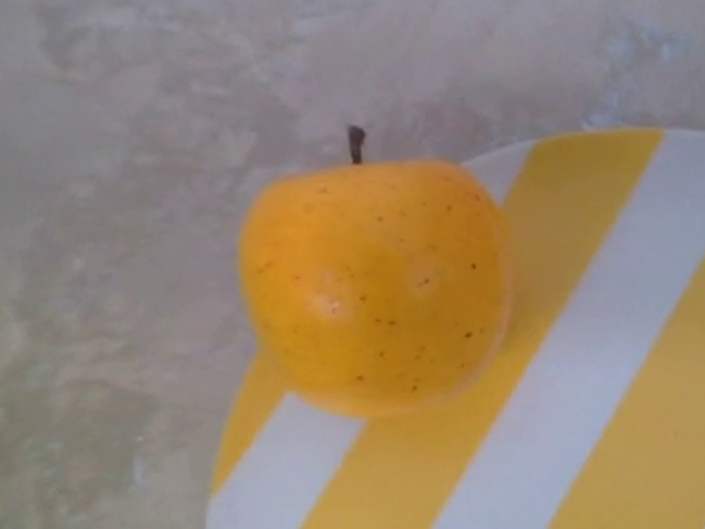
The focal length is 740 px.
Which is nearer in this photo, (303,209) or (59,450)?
(303,209)

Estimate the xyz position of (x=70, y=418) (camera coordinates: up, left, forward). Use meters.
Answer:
(-0.059, 0.108, 0.281)

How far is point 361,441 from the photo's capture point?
240mm

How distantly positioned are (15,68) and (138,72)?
0.072 meters

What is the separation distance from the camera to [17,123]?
1.132 ft

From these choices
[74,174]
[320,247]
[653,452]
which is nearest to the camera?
[320,247]

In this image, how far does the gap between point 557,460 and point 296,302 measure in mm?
97

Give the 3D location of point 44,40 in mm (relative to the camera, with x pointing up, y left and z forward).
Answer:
(110, 151, 359)

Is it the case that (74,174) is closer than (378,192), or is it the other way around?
(378,192)

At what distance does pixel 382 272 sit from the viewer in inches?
7.07

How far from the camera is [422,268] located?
180 mm

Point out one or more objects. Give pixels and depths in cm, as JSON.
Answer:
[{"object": "orange fruit", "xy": [375, 279], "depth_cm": 18.0}, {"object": "striped plate", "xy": [647, 441], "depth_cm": 21.8}]

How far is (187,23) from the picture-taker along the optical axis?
33.5cm

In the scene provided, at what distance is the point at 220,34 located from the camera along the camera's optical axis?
327mm

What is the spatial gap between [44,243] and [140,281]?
5.4 centimetres

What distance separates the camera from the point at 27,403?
0.289 metres

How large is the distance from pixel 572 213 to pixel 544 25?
0.270 ft

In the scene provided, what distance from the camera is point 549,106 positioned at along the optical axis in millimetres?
270
